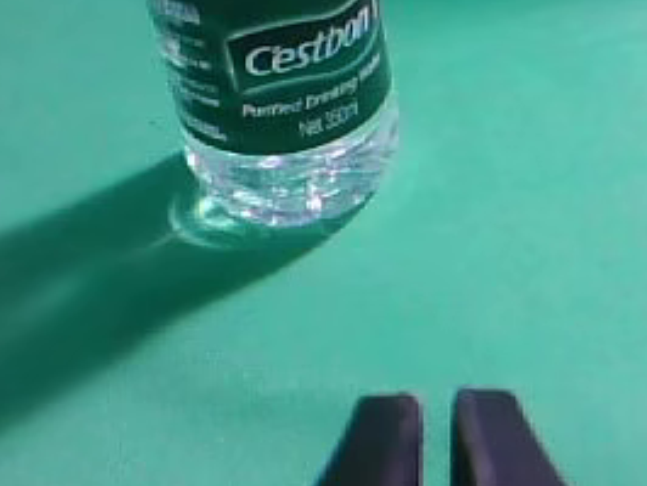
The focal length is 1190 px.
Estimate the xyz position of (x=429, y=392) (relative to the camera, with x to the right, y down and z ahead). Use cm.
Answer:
(2.5, 3.5, 28.3)

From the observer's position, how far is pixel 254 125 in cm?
29.9

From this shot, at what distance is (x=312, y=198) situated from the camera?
1.049 ft

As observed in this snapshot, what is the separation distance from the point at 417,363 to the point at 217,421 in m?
0.05

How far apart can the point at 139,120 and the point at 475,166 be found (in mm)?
110

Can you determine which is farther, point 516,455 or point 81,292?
point 81,292

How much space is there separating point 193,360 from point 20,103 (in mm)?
137

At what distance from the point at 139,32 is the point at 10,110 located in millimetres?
54

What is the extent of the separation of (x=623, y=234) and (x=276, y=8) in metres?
0.11

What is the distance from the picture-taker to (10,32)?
43.1 cm

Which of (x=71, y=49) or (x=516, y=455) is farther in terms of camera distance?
(x=71, y=49)

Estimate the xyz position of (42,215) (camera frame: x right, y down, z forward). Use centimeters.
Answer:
(-8.0, -0.8, 35.2)

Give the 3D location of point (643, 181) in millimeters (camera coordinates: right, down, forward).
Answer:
(89, -17, 326)

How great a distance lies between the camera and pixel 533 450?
0.10 meters

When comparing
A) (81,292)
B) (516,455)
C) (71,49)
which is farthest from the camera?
(71,49)

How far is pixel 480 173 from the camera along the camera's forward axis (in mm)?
338

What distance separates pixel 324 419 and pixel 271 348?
0.089 ft

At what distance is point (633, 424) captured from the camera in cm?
26.8

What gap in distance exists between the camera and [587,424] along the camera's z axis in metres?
0.27

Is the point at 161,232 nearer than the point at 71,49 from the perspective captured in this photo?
Yes

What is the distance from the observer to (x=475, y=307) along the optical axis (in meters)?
0.30

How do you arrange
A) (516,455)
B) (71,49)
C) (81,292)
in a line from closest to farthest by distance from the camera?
(516,455), (81,292), (71,49)

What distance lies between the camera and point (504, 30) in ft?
1.28
